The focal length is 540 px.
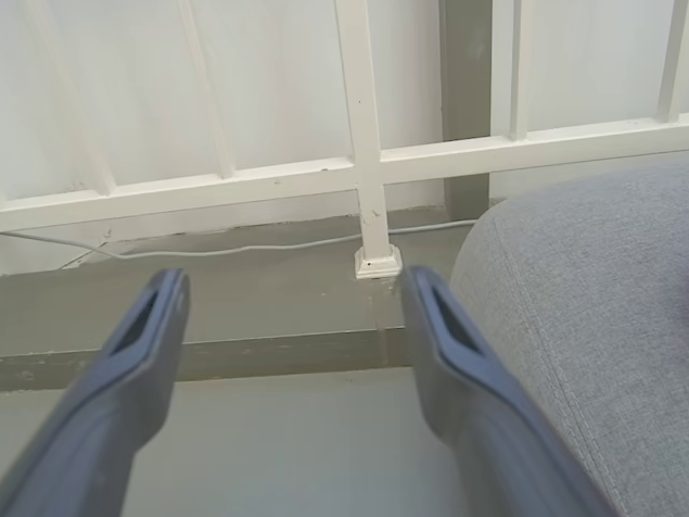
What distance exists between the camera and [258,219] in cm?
102.7

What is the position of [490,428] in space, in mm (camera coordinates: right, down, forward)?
(20, 23, 76)

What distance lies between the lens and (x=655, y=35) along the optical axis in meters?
0.85

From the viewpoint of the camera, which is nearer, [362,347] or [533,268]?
[533,268]

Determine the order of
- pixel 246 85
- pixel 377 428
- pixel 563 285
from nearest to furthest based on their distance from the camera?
pixel 563 285 < pixel 377 428 < pixel 246 85

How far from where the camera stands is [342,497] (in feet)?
1.98

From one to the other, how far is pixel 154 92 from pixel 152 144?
0.333ft

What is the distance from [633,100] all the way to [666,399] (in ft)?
2.57

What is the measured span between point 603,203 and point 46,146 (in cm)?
94.6

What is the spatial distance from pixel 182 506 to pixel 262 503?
9.5 cm

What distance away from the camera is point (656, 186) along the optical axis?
0.42 m

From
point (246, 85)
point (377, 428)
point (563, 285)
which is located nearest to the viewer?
point (563, 285)

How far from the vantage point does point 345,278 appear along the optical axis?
0.82m

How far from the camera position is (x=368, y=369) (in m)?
0.75

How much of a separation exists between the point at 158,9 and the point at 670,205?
79.1 centimetres

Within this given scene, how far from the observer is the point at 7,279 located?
945mm

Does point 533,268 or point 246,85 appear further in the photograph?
point 246,85

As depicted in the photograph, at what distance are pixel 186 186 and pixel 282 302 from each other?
0.22 meters

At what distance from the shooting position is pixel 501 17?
0.82m

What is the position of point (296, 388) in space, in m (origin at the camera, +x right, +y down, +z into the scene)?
(-0.067, 0.180, 0.741)

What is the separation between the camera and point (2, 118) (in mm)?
899

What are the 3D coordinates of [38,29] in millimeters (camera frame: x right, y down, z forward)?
(-389, -293, 622)

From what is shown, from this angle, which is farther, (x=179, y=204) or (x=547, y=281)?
(x=179, y=204)
